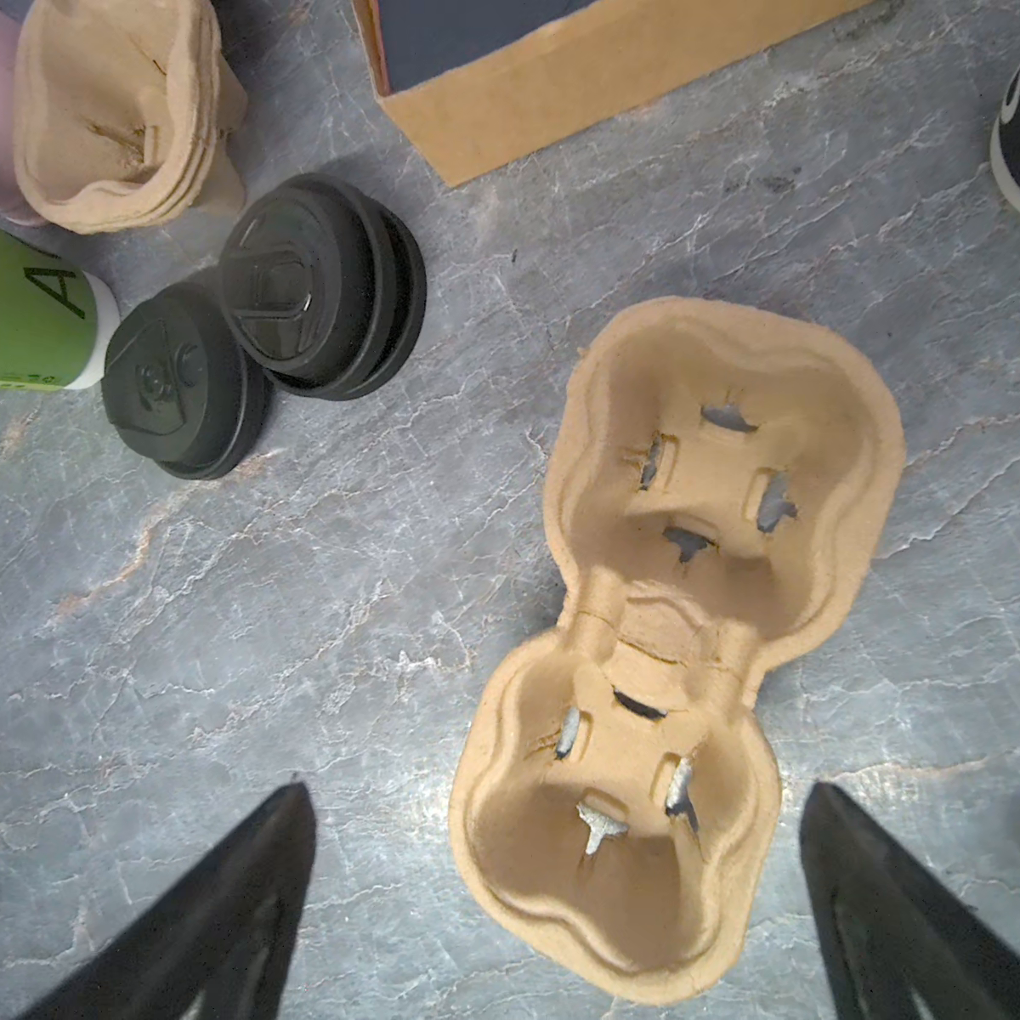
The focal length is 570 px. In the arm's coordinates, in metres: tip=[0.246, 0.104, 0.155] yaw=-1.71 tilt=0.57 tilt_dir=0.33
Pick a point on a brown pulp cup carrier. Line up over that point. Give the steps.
Brown pulp cup carrier: pixel (684, 635)
Going straight down, the gripper lands at: (635, 664)
Offset right in the image: about 0.017 m
Offset up in the image: about 0.009 m
Image right, in the arm's axes = (cos(yaw), sin(yaw)) = (cos(-1.71), sin(-1.71)) = (-0.139, -0.990)
Image up, in the arm's axes = (-sin(yaw), cos(yaw)) = (0.990, -0.139)
Move = offset right * image right + offset up * image up = 0.017 * (-0.139, -0.990) + 0.009 * (0.990, -0.139) = (0.007, -0.018) m
Target = tip + move = (0.246, 0.104) + (0.007, -0.018) = (0.253, 0.086) m
Length of the move = sqrt(0.007^2 + (-0.018)^2) = 0.019 m
Lined up to begin with (within 0.02 m)? 0.019 < 0.02, so yes
